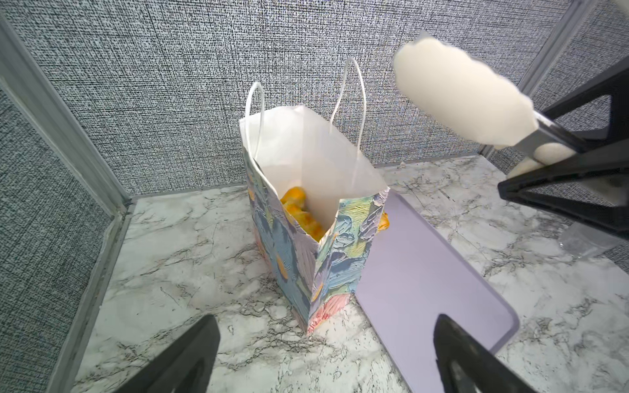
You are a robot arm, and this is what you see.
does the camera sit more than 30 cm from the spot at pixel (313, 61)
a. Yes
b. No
a
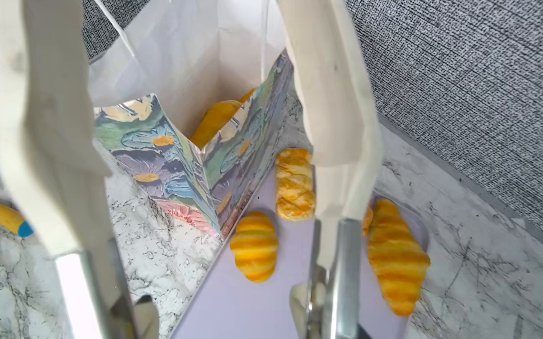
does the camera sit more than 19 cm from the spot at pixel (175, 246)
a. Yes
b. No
a
